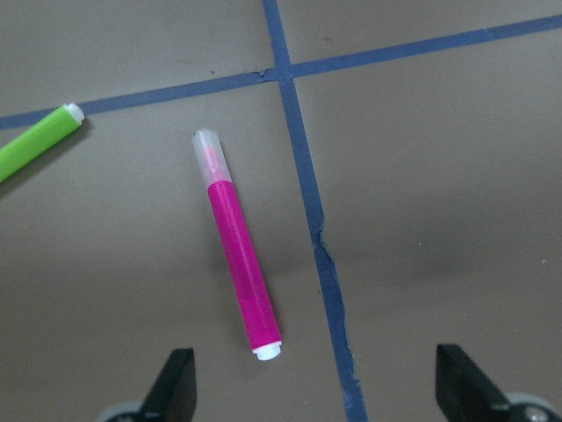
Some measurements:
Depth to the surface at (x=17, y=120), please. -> 10.3 inches
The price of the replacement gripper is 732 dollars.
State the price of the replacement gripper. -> 732 dollars
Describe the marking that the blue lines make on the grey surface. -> A cross of intersecting lines
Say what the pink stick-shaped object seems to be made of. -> Plastic
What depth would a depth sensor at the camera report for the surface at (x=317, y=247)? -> 8.7 inches
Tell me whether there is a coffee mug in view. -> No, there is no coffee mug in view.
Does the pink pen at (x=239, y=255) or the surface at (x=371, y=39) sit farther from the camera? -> the surface at (x=371, y=39)
